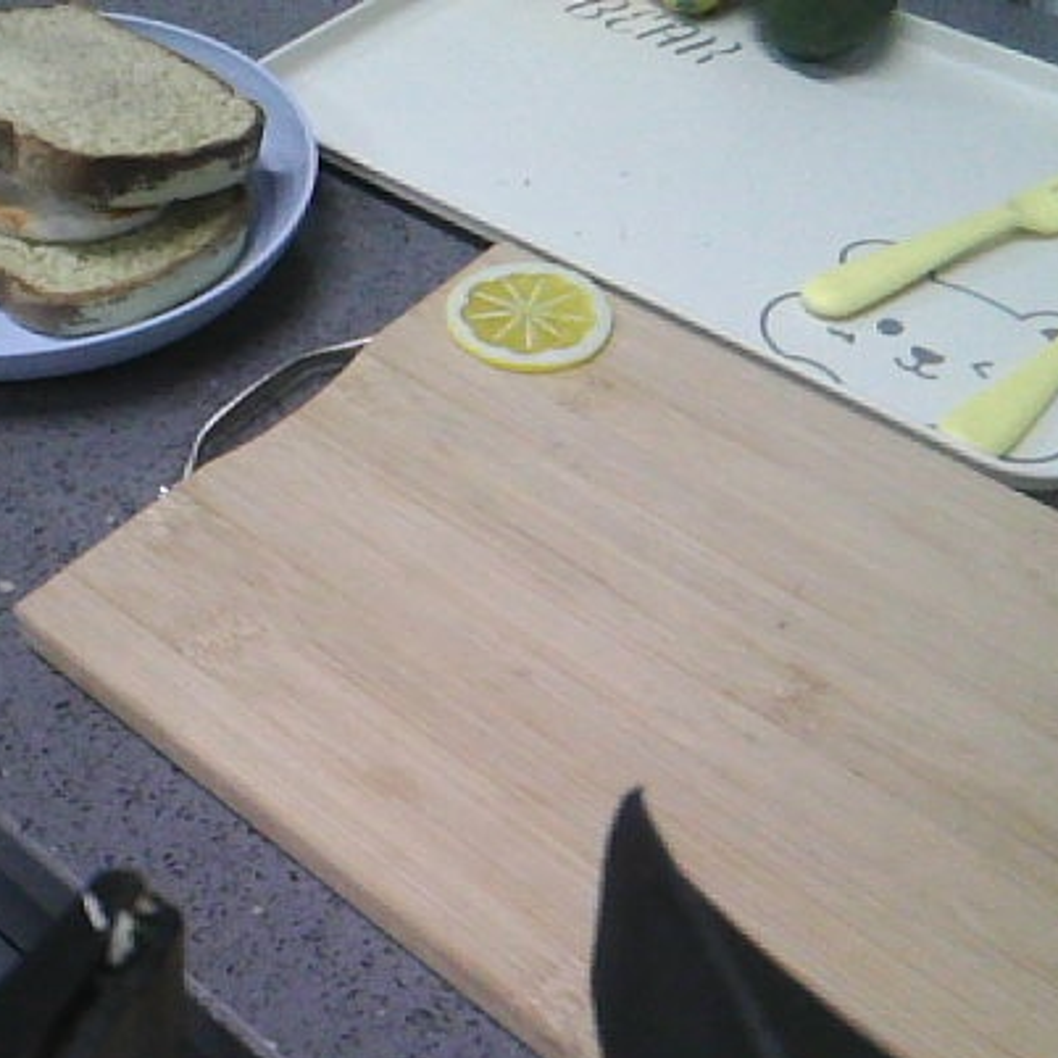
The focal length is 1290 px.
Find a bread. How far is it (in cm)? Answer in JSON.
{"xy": [67, 290], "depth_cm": 45.5}
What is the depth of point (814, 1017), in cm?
8.4
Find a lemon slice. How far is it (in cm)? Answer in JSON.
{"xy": [530, 317], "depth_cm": 45.3}
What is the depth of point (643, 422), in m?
0.426
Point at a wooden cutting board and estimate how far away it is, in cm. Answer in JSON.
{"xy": [477, 604], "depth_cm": 37.6}
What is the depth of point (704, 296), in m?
0.491
